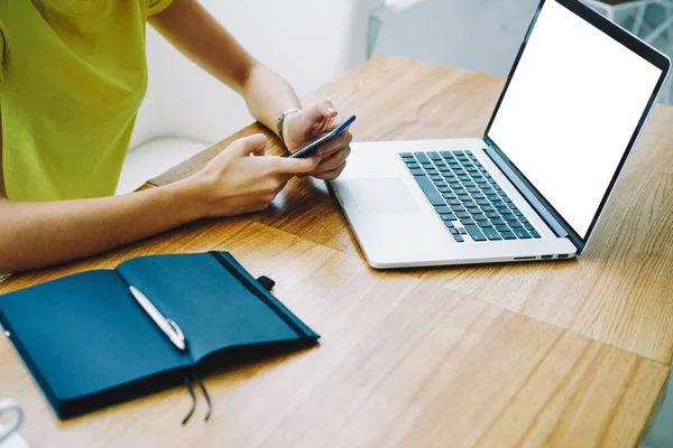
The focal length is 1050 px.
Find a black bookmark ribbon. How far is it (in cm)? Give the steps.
Position in the image: (194, 398)
Endpoints: (194, 374), (203, 420)
Size in the image = sqrt((203 - 194)**2 + (420 - 374)**2) = 47 px
True size ~ 5.5 cm
Distance = focal length * true size / size in the image = 1050 * 5.5 / 47 = 122.9 cm
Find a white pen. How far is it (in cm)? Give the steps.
Position in the image: (160, 319)
Endpoints: (129, 287), (186, 347)
Size in the image = sqrt((186 - 129)**2 + (347 - 287)**2) = 83 px
True size ~ 10.1 cm
Distance = focal length * true size / size in the image = 1050 * 10.1 / 83 = 127.8 cm
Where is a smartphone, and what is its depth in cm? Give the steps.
Position in the image: (322, 139)
Endpoints: (288, 157), (355, 118)
Size in the image = sqrt((355 - 288)**2 + (157 - 118)**2) = 78 px
True size ~ 11.5 cm
Distance = focal length * true size / size in the image = 1050 * 11.5 / 78 = 154.8 cm
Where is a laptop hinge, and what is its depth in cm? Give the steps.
Position in the image: (531, 195)
Endpoints: (483, 139), (580, 251)
Size in the image = sqrt((580 - 483)**2 + (251 - 139)**2) = 148 px
True size ~ 22.3 cm
Distance = focal length * true size / size in the image = 1050 * 22.3 / 148 = 158.2 cm
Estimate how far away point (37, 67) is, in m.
1.619
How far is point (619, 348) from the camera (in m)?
1.329
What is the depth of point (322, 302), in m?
1.367
